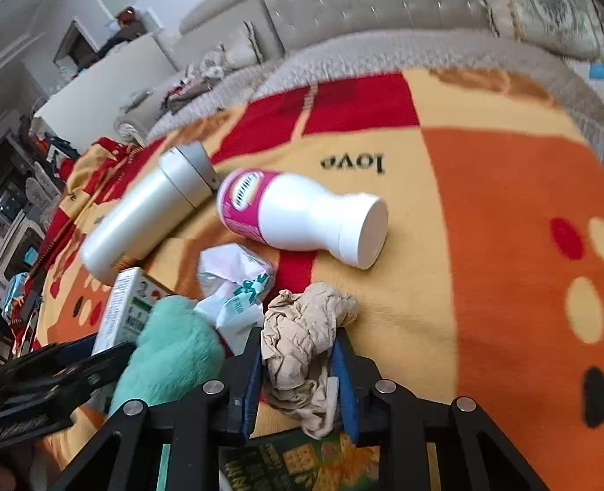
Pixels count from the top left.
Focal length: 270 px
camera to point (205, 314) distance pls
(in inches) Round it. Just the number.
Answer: 5
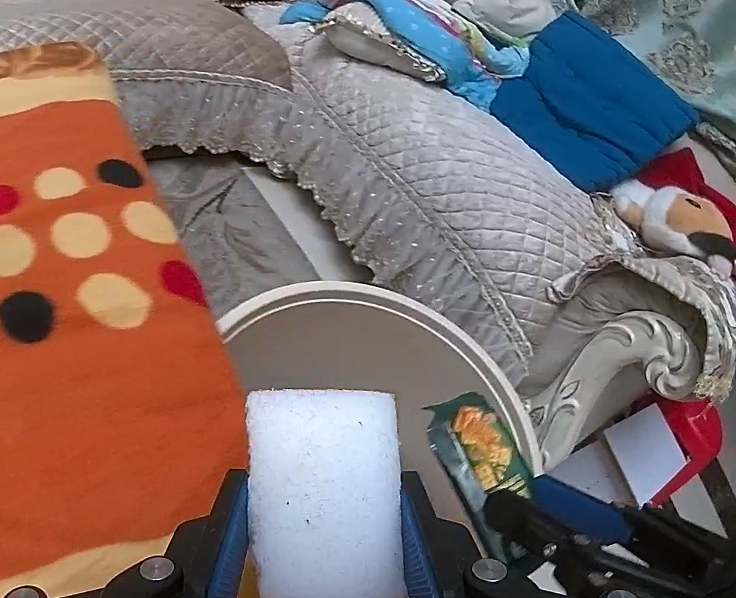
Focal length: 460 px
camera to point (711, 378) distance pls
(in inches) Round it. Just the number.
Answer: 17
